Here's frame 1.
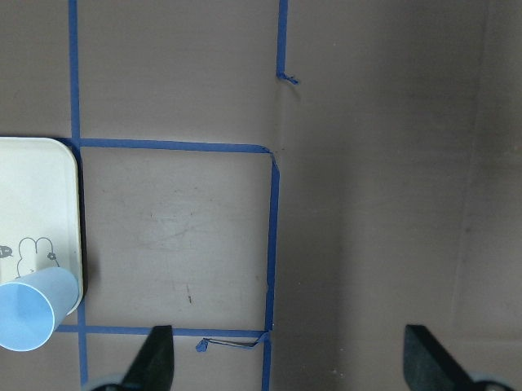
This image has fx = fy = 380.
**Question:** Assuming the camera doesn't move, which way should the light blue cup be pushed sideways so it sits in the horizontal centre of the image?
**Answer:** Right.

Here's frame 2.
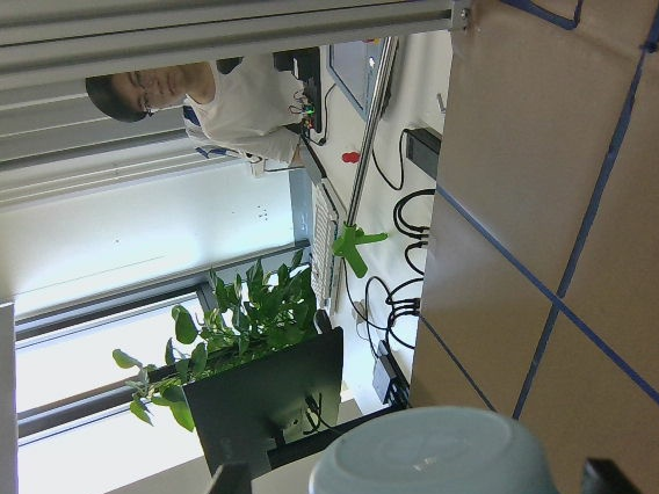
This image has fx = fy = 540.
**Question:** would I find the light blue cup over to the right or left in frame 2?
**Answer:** Right.

